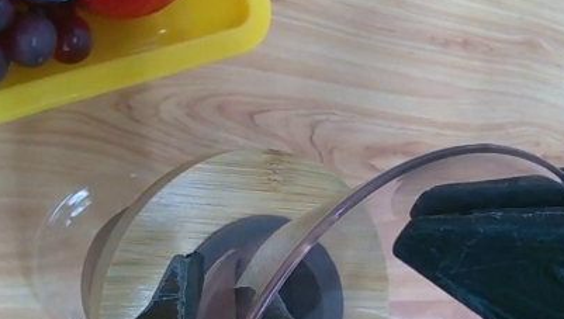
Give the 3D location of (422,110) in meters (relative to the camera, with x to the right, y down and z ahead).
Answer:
(0.089, -0.031, 0.403)

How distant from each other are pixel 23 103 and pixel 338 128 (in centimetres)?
19.7

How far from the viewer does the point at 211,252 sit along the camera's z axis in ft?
0.550

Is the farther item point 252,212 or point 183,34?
point 183,34

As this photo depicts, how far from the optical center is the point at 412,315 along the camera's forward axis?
0.404m

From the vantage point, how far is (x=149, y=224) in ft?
0.551

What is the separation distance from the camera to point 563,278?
0.459ft

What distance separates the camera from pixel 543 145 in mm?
462

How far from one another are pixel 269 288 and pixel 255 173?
79mm

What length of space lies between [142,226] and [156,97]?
15.7cm

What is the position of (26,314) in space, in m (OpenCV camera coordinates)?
(-0.125, 0.075, 0.281)

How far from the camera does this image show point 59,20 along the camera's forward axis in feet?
0.768

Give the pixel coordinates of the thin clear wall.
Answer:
[319,225]

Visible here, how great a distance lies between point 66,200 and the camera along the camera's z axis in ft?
0.953

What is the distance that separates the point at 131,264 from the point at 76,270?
0.469 feet

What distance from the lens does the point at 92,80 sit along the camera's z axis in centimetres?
23.6

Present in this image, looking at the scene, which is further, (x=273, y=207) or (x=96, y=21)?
(x=96, y=21)

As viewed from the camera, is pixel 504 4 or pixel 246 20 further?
pixel 504 4
